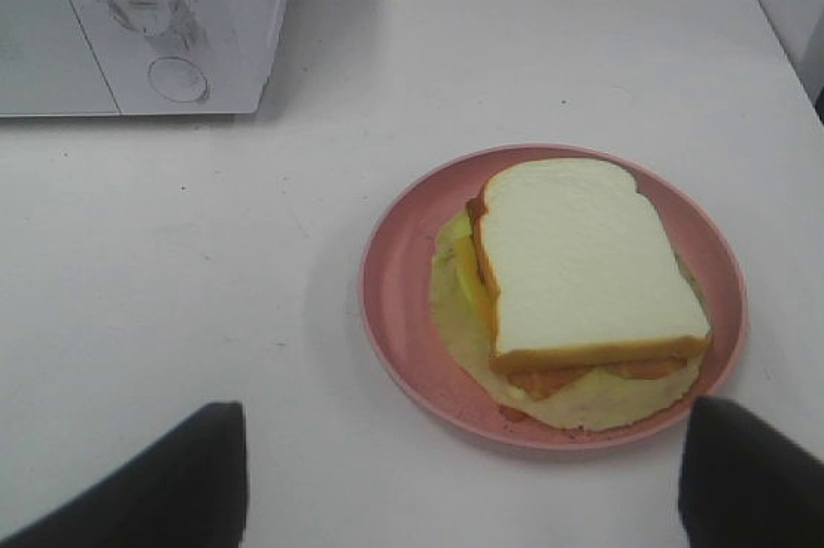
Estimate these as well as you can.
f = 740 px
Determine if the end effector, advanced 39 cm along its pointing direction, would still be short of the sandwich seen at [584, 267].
nope

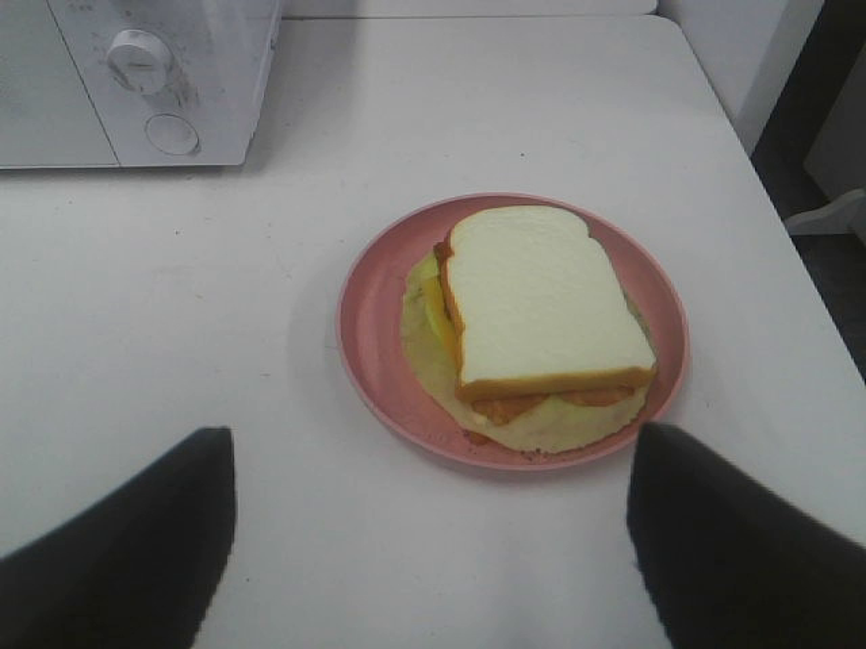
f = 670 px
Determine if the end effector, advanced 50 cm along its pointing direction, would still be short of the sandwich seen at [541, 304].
nope

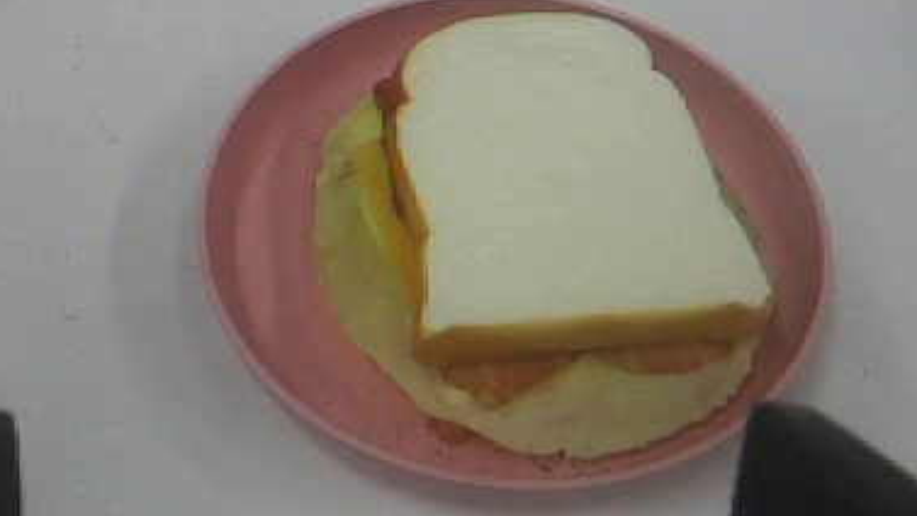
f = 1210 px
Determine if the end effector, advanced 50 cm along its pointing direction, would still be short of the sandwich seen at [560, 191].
nope

